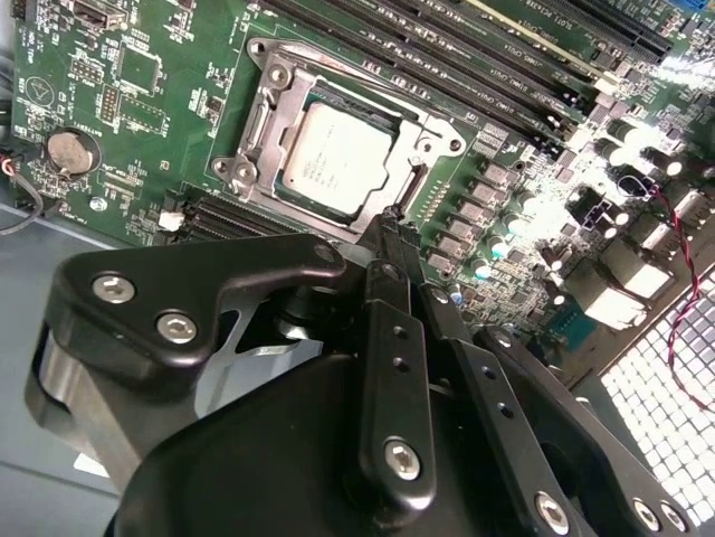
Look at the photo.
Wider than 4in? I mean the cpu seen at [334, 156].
No.

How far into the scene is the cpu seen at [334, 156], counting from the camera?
Its depth is about 19.7cm.

